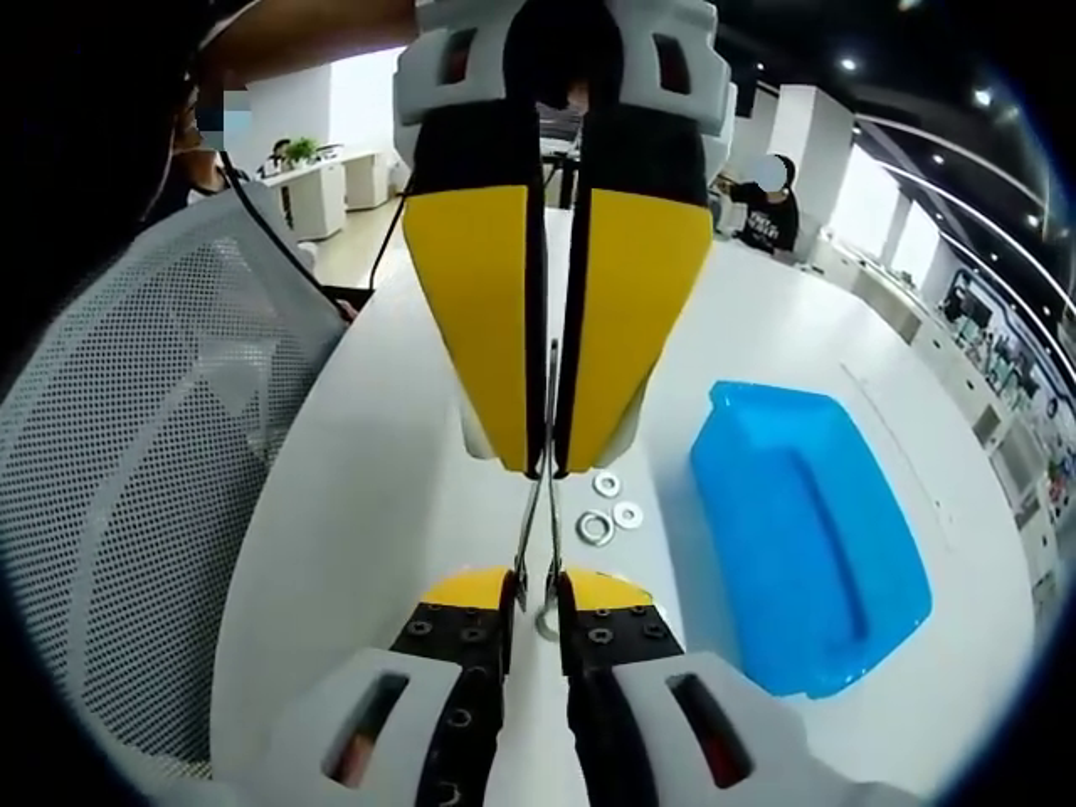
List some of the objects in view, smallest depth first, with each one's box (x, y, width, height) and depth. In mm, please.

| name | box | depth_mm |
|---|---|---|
| metal washer | [535, 600, 23, 42] | 130 |
| metal washer | [577, 509, 38, 39] | 170 |
| metal washer | [612, 501, 32, 29] | 174 |
| metal washer | [592, 471, 30, 28] | 188 |
| white cabinet | [266, 163, 80, 77] | 2174 |
| white cabinet | [341, 153, 47, 57] | 2756 |

